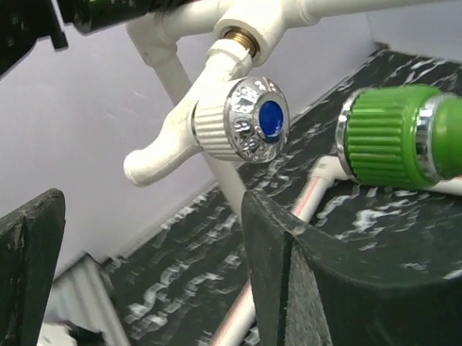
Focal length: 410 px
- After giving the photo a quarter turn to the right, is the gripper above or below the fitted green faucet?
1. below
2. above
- 2. above
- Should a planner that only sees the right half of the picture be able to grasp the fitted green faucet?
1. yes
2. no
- 1. yes
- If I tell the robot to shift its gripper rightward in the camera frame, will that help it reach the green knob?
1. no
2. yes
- 2. yes
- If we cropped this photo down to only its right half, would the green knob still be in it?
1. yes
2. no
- 1. yes
